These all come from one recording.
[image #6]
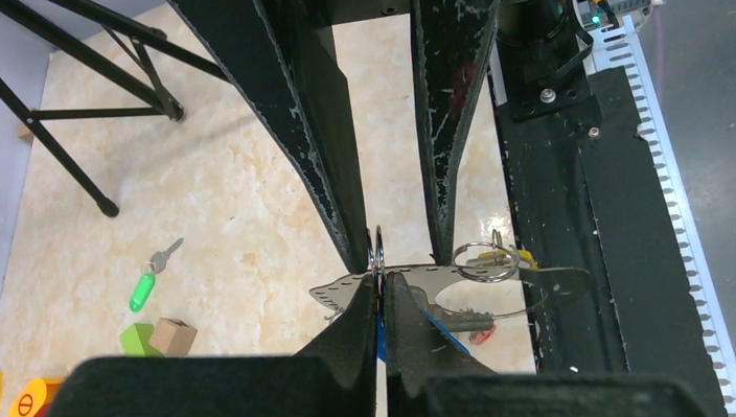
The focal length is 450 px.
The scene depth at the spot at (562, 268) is 36 cm.
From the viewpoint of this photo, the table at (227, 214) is 52 cm away.
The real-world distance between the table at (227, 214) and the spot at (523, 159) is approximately 33 cm.
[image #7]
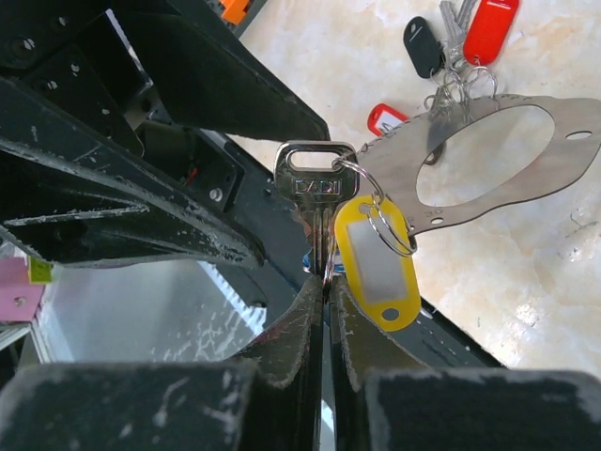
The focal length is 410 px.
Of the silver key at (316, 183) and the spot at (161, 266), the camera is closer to the silver key at (316, 183).
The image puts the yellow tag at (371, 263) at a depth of 14 cm.
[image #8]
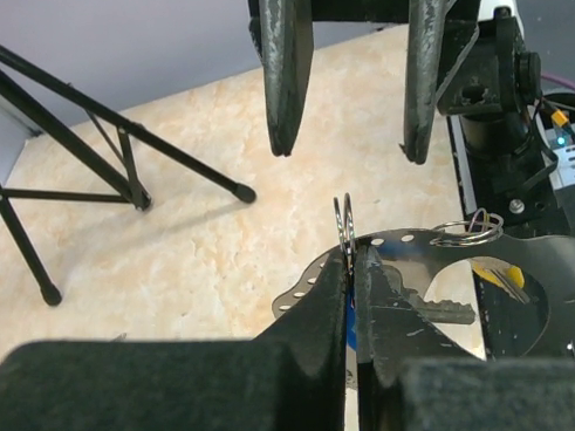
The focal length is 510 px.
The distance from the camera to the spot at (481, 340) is 40 cm.
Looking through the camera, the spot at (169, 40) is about 78 cm away.
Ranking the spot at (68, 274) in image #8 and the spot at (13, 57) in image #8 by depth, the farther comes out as the spot at (68, 274) in image #8.
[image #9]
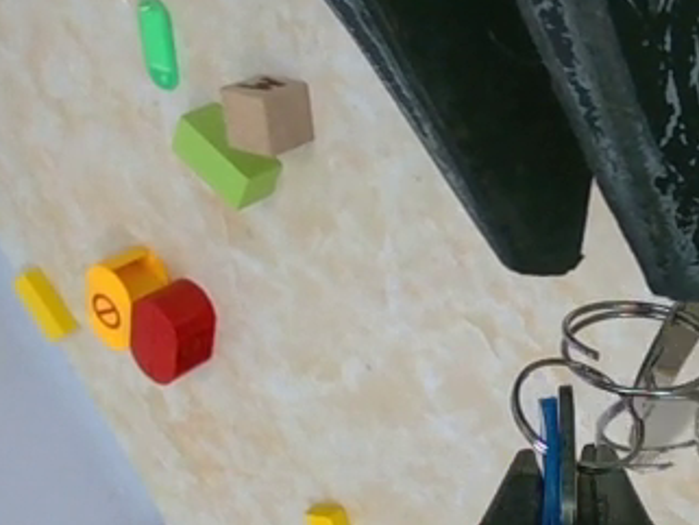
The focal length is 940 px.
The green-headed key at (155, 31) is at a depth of 54 cm.
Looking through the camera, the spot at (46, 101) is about 63 cm away.
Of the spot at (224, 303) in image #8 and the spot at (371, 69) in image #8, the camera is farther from the spot at (371, 69) in image #8.
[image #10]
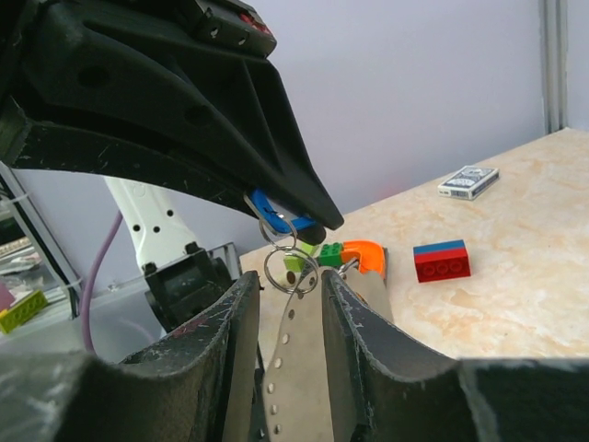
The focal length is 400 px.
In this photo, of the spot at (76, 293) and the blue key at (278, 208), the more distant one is the spot at (76, 293).
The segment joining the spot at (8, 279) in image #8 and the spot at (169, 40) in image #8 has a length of 40 cm.
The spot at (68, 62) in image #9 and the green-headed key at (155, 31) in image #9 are 9 cm apart.
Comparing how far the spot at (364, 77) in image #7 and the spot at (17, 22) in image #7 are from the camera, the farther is the spot at (364, 77) in image #7.
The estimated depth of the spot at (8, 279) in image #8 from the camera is 73 cm.
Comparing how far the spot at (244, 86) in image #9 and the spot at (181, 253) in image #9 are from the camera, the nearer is the spot at (244, 86) in image #9.
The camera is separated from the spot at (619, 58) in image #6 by 39 cm.
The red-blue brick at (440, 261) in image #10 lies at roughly 49 cm from the camera.
